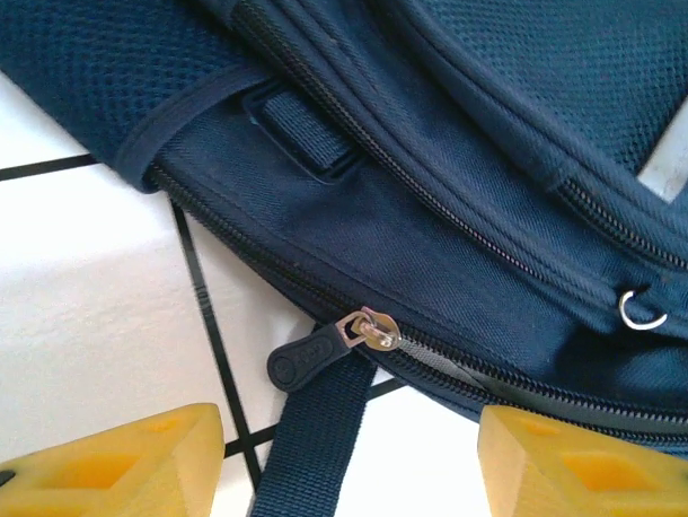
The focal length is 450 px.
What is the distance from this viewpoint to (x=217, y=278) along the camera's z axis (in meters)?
0.14

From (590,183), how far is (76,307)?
14.2 centimetres

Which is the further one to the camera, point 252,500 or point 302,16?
point 252,500

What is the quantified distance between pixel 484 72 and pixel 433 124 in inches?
0.60

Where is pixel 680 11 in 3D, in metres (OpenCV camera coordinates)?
(0.091, -0.067, 0.121)

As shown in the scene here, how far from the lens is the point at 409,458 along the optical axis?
14.5 cm

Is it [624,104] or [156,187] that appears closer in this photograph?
[624,104]

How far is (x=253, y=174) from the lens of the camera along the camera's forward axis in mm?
117

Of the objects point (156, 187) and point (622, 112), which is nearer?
point (622, 112)

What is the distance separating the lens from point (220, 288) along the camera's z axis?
14.3cm

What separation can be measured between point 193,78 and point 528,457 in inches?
4.30

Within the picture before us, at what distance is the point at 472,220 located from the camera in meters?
0.10

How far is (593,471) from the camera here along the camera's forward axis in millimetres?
71

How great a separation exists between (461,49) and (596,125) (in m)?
0.04

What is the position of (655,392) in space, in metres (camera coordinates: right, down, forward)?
(0.080, 0.034, 0.112)

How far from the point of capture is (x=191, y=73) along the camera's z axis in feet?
0.36

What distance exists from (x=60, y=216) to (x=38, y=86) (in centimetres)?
4.0

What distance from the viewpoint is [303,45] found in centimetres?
10.3

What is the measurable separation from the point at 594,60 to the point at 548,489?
0.10m

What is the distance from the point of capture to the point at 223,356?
0.455 feet

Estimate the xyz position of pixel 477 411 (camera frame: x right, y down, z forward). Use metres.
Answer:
(0.036, 0.041, 0.120)
